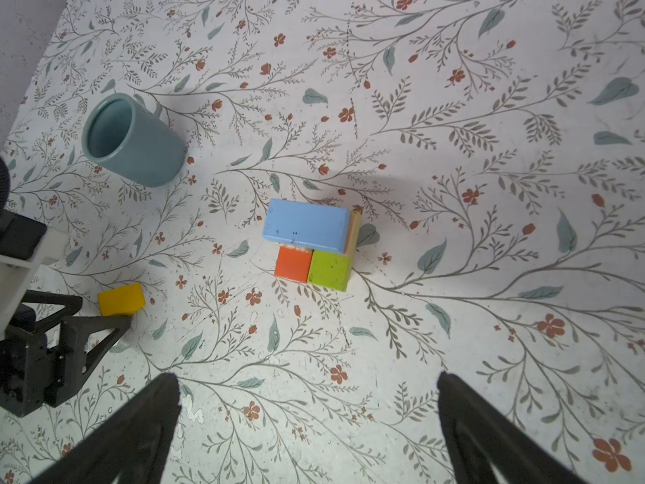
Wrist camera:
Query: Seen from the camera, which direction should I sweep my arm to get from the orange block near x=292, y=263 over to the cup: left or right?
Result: left
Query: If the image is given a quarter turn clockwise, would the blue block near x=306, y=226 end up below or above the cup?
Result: below
